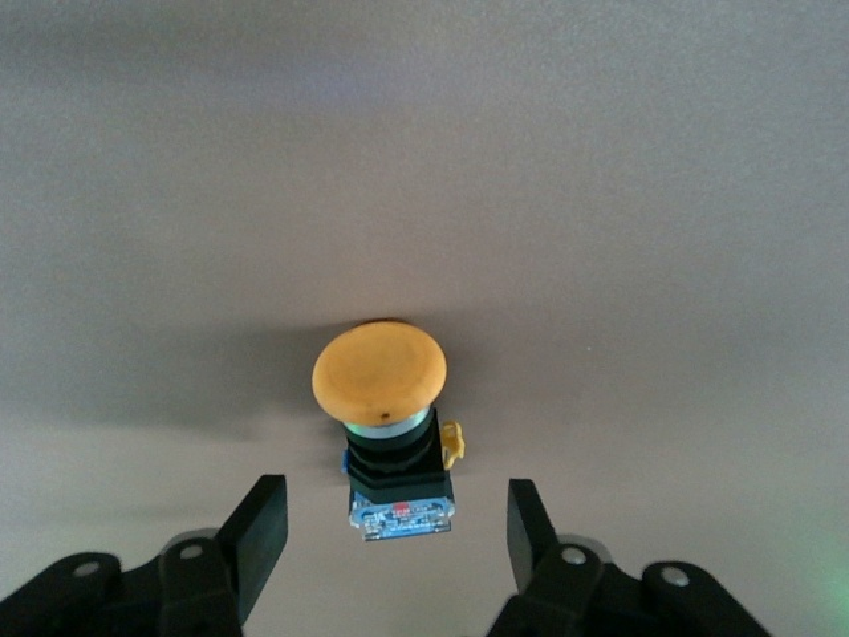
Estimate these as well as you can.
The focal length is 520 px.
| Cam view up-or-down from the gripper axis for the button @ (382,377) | up |
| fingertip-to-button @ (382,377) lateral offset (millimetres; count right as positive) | -3 |
